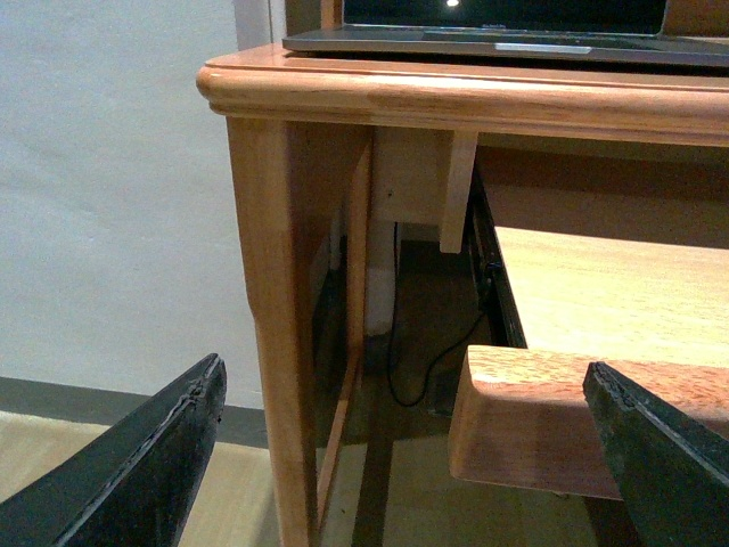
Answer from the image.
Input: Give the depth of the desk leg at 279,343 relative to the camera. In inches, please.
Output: Its depth is about 14.2 in.
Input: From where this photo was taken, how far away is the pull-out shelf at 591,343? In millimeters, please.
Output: 177 mm or so.
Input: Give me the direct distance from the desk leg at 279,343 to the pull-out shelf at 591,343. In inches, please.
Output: Looks like 9.6 in.
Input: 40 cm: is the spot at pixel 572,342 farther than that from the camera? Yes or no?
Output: no
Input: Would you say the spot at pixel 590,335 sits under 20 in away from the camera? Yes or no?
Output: yes
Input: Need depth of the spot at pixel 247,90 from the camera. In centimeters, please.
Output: Maybe 23.9 cm.
